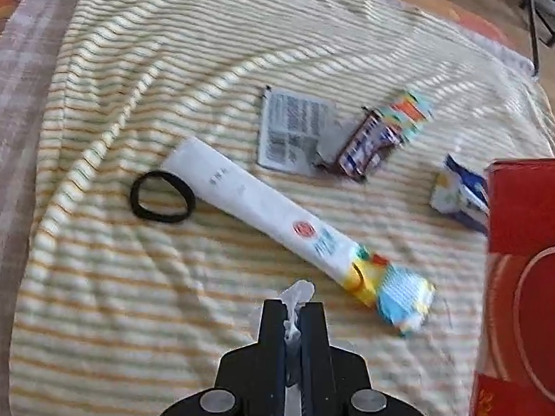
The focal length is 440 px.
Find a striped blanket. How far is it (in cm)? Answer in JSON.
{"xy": [160, 66], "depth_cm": 32.6}
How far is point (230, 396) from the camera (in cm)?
7.9
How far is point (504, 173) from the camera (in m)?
0.162
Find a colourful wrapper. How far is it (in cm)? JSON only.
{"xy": [408, 108], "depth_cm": 39.0}
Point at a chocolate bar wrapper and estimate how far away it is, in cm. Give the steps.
Position in the image: (367, 142)
Opposite edges: (364, 117), (394, 151)
Apparent size = sqrt((394 - 364)**2 + (151 - 117)**2) = 45 px
True size ~ 3.6 cm
Depth = focal length * true size / apparent size = 440 * 3.6 / 45 = 35.2 cm
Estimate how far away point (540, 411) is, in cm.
15.5
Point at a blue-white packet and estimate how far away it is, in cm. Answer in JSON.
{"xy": [460, 195], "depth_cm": 33.2}
